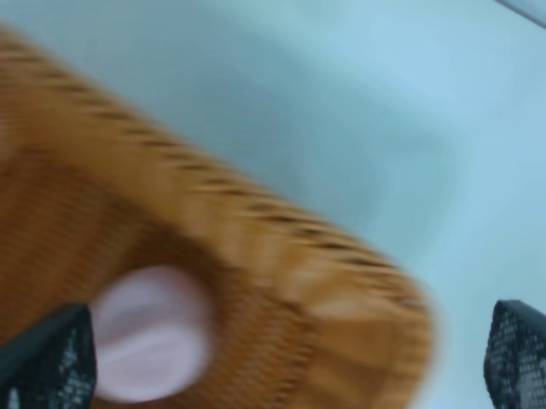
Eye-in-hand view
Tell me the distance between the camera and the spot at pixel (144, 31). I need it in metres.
roughly 0.319 metres
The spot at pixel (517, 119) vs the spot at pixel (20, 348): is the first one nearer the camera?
no
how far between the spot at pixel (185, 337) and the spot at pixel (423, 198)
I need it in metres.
roughly 0.163 metres
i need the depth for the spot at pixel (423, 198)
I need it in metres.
roughly 0.318 metres
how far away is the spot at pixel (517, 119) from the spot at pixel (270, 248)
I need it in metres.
roughly 0.178 metres
